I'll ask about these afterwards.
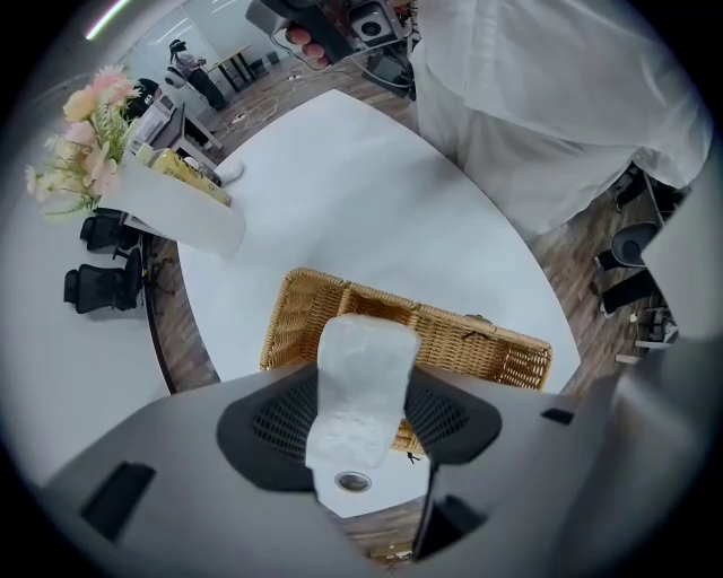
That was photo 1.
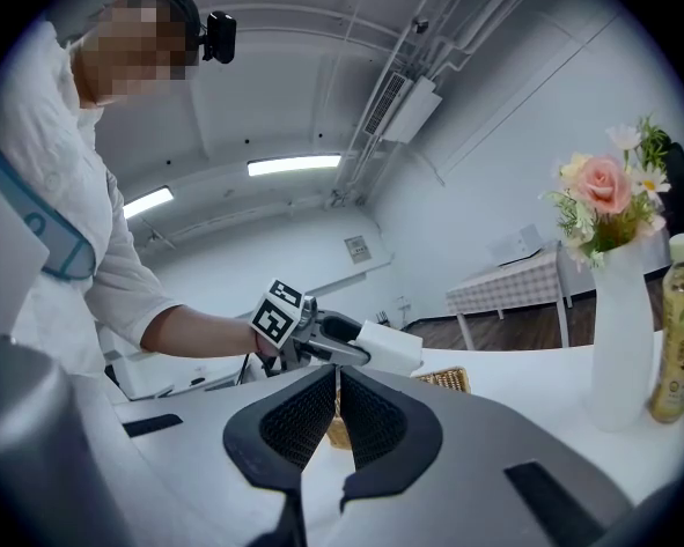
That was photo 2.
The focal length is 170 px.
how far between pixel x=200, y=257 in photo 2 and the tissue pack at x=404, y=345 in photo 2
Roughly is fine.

About 3452 millimetres, straight-line.

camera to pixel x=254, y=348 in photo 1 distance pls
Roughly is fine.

Roughly 255 millimetres from the viewpoint.

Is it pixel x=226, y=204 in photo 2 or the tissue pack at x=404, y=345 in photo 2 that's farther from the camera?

Pixel x=226, y=204 in photo 2 sits farther back.

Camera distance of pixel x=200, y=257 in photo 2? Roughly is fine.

Around 2545 millimetres.

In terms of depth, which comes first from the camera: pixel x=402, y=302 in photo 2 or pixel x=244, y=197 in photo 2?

Pixel x=244, y=197 in photo 2 is closer.

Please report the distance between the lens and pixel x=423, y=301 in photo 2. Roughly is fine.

That's 3235 millimetres.

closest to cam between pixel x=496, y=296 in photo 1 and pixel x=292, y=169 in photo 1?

Closer: pixel x=496, y=296 in photo 1

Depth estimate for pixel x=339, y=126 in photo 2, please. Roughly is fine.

Estimated at 2183 millimetres.

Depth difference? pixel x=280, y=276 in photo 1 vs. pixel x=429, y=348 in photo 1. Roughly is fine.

45 millimetres more distance.

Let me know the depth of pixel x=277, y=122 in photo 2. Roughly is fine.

Depth: 1780 millimetres.

